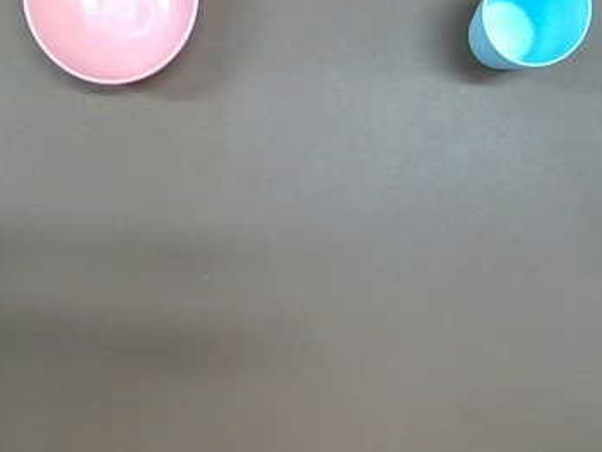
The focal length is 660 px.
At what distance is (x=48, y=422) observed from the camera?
57.5 centimetres

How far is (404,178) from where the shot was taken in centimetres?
55.6

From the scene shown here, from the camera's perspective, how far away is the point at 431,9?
21.43 inches

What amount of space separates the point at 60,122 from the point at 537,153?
1.308 feet

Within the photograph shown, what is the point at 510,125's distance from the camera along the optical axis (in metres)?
0.55

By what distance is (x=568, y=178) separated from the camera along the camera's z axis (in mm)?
556

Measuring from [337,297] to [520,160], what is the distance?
0.19 meters

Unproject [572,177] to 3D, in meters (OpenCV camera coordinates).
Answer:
(0.225, -0.040, 0.556)

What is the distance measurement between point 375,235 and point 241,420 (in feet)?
0.65

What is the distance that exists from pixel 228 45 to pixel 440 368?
326 mm

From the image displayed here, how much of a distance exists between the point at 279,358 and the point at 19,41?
34.4cm

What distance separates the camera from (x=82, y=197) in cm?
55.8

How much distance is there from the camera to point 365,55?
1.797 feet

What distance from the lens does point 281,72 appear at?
0.55 meters

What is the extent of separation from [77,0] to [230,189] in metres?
0.19

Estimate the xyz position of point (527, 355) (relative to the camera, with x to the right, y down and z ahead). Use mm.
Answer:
(194, 111, 569)

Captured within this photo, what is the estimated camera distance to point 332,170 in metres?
0.56

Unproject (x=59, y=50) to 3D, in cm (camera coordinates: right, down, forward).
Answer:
(-18.6, -13.5, 50.6)
